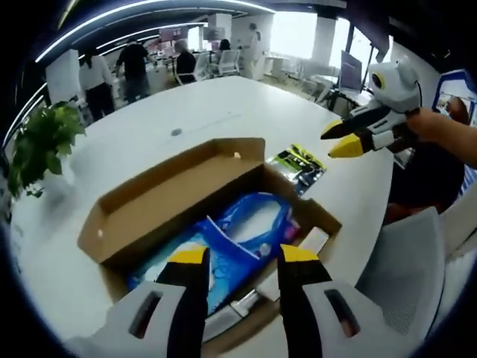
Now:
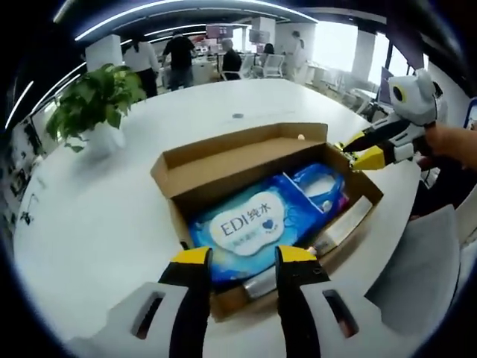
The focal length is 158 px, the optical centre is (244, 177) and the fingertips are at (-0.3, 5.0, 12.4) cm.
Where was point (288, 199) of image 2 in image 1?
[215, 247]
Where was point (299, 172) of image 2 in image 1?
[232, 207]
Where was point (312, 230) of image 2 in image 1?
[247, 279]
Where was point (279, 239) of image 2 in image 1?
[211, 291]
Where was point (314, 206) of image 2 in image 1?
[246, 253]
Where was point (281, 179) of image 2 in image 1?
[205, 225]
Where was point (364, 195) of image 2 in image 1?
[317, 226]
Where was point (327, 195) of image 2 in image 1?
[264, 237]
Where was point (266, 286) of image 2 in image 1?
[216, 328]
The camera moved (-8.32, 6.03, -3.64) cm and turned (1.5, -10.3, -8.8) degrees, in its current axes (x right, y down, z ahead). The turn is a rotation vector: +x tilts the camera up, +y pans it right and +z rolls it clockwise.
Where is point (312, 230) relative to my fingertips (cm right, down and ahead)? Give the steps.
Same point in image 1: (247, 279)
Lens distortion: too large to triangulate
Depth by eye ≈ 21.0 cm
Right of the camera ≈ 10.2 cm
Down from the camera ≈ 7.8 cm
Offset = (right, down, depth) - fingertips = (10.2, 7.8, 21.0) - (-0.3, 5.0, 12.4) = (10.5, 2.8, 8.6) cm
Would closing now pinch that exact spot? no
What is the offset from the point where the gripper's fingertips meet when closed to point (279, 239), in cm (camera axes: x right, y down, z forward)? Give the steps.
Same point in image 1: (211, 291)
Lens distortion: too large to triangulate
Depth by eye ≈ 19.8 cm
Right of the camera ≈ 4.8 cm
Down from the camera ≈ 8.4 cm
Offset = (right, down, depth) - fingertips = (4.8, 8.4, 19.8) - (-0.3, 5.0, 12.4) = (5.1, 3.4, 7.4) cm
Would closing now pinch that exact spot? no
